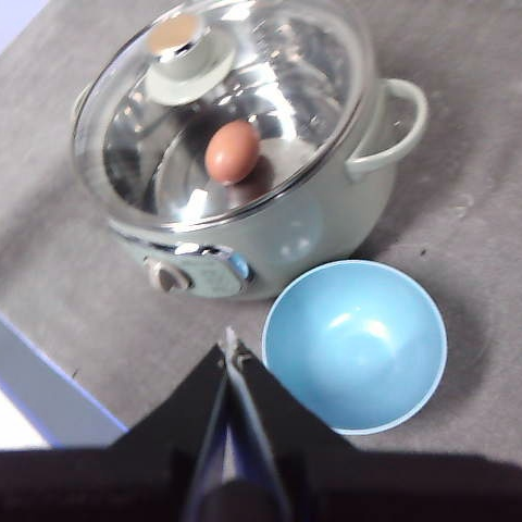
> If only the left half of the picture were kept, would the blue bowl located at (x=356, y=336) be cropped out?
yes
> Trimming one side off the image so that the blue bowl located at (x=356, y=336) is cut out, which side goes, the left or right?
right
